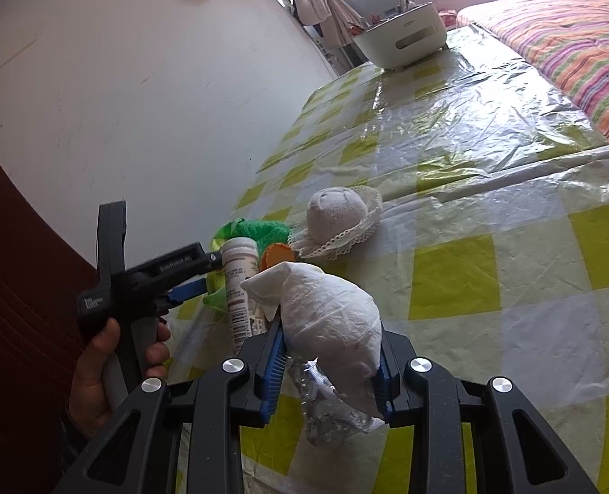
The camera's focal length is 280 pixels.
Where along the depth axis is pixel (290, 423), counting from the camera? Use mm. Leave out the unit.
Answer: 150
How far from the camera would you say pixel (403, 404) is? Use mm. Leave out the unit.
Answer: 63
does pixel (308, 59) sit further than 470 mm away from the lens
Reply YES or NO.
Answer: YES
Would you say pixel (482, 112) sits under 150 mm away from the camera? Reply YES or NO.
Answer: NO
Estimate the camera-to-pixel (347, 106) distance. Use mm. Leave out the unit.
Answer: 501
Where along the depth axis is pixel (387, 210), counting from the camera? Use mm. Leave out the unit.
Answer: 225
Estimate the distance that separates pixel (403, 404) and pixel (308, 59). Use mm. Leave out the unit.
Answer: 1482
